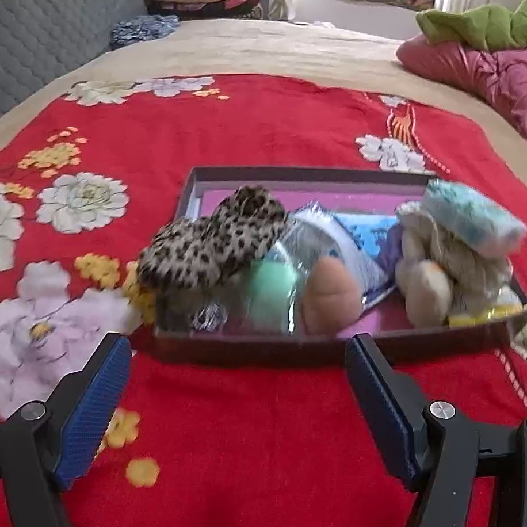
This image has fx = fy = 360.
**How wide must the gripper open to fit around the peach egg-shaped sponge at (332,297)? I need it in centimeters.**
3.9 centimetres

**For my depth test, please say which of the red floral blanket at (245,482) and the peach egg-shaped sponge at (332,297) is the farther object.**
the peach egg-shaped sponge

